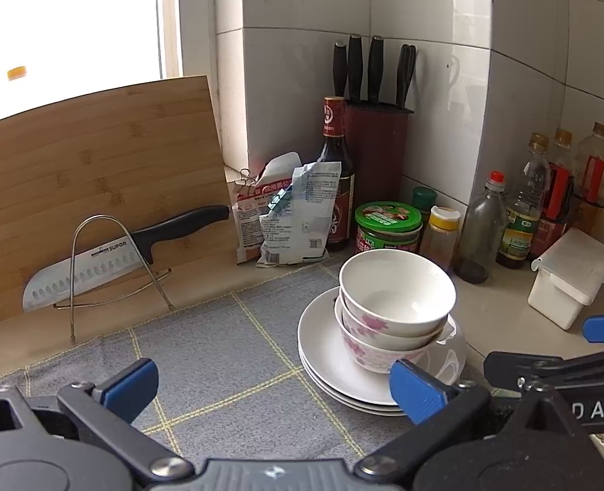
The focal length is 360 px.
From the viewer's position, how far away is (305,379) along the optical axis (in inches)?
13.79

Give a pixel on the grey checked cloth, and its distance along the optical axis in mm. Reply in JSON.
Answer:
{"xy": [221, 353], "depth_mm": 378}

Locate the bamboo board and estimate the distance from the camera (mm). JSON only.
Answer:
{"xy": [97, 185], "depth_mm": 380}

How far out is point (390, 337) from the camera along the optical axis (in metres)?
0.287

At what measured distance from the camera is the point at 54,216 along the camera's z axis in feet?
1.155

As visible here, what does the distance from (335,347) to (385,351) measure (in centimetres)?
8.4

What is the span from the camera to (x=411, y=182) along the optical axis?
1.973 ft

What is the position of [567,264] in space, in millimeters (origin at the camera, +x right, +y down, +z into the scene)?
(410, 18, 435)

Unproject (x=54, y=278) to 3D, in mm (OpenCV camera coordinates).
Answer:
(-293, 33, 350)

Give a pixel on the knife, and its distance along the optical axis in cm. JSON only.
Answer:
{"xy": [126, 257], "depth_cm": 39.6}

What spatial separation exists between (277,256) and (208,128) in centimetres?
21.0

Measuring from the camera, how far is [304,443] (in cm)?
28.4

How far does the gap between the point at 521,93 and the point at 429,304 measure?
39.7 centimetres

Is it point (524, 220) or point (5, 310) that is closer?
point (5, 310)

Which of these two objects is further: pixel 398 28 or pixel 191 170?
pixel 398 28

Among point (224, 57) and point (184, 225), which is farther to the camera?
point (224, 57)

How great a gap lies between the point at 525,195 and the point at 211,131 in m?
0.495

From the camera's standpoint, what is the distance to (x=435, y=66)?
1.588 feet

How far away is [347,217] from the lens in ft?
1.818

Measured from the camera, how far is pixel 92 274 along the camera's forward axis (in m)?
0.377
